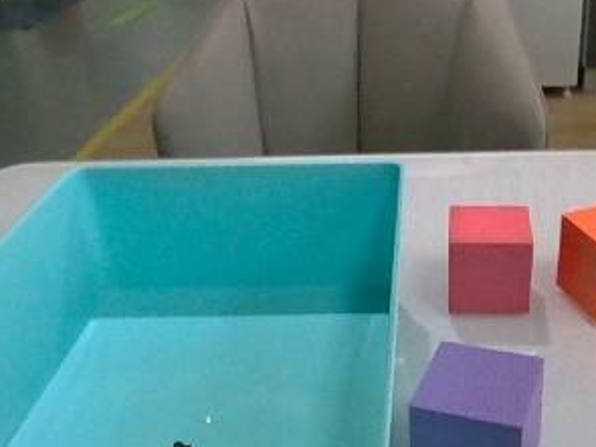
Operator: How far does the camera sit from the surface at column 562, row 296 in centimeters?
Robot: 57.9 cm
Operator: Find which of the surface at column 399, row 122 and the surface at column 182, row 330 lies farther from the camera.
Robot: the surface at column 399, row 122
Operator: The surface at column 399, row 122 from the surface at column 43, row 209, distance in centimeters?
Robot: 56.3 cm
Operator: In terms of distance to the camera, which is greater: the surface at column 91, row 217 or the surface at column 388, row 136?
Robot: the surface at column 388, row 136
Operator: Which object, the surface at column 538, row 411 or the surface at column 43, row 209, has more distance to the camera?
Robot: the surface at column 43, row 209
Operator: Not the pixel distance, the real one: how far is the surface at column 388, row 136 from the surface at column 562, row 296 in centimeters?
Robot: 48.8 cm
